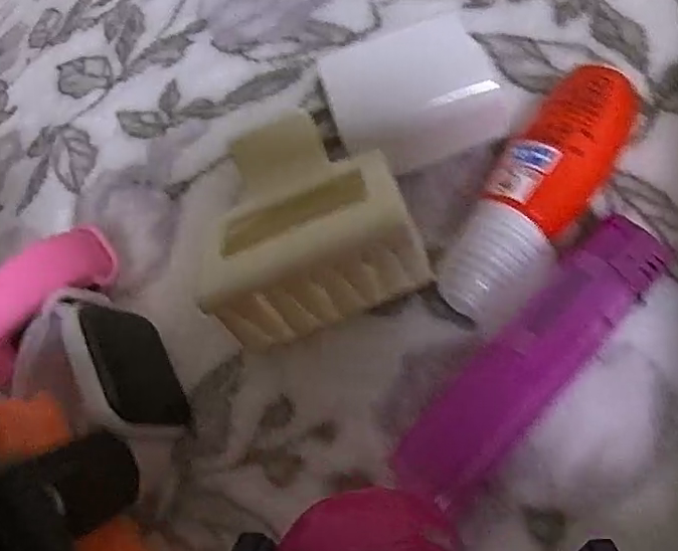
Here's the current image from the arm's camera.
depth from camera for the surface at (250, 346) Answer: Around 15.7 cm.
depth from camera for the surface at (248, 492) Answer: Around 14.4 cm.
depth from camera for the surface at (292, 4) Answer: Around 23.5 cm.
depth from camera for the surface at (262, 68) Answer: Around 21.9 cm.
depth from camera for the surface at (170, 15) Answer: Around 26.6 cm.
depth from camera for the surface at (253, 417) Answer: Around 15.3 cm.
